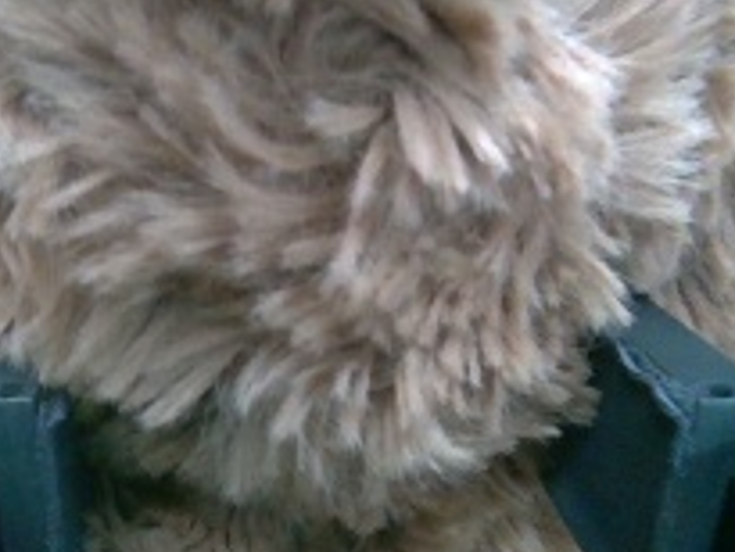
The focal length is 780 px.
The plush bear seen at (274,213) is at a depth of 7.3 cm.
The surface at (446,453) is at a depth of 8.2 cm.
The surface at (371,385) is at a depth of 7.8 cm.
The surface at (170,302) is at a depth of 7.7 cm.
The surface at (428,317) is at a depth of 7.7 cm.
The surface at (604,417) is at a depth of 8.8 cm.
